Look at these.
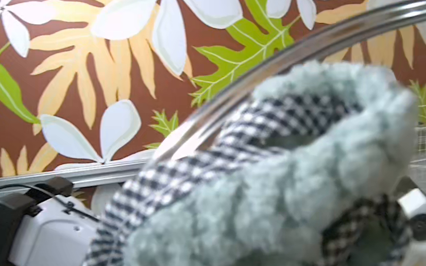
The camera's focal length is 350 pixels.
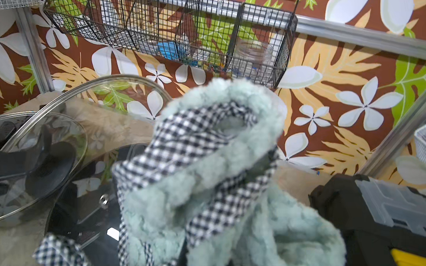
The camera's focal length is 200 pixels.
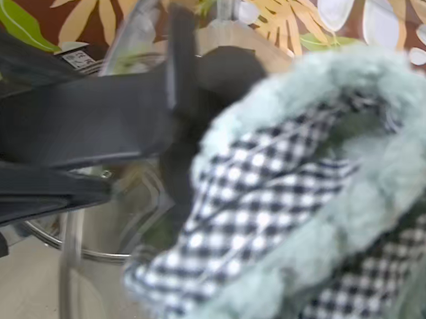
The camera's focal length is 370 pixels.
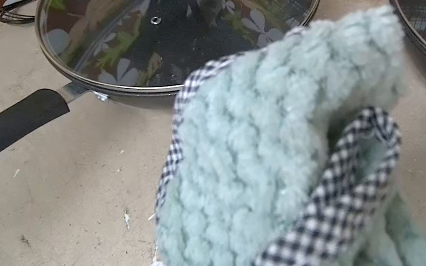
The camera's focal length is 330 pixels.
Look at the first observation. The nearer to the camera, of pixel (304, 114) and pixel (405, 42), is pixel (304, 114).
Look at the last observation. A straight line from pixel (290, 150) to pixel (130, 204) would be 11.5 inches long.
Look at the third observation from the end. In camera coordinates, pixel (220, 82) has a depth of 2.8 inches.
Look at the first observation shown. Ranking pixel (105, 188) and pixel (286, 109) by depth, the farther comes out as pixel (105, 188).
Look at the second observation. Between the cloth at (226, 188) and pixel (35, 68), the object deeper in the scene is pixel (35, 68).
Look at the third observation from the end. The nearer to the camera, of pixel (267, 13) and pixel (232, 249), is pixel (232, 249).
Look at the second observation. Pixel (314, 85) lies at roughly 21.7 inches from the camera.
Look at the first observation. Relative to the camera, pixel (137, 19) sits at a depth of 25.0 inches.
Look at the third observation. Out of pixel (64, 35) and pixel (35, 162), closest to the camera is pixel (35, 162).
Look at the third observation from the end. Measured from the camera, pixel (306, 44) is 19.7 inches away.
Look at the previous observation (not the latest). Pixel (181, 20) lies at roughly 4.7 inches from the camera.
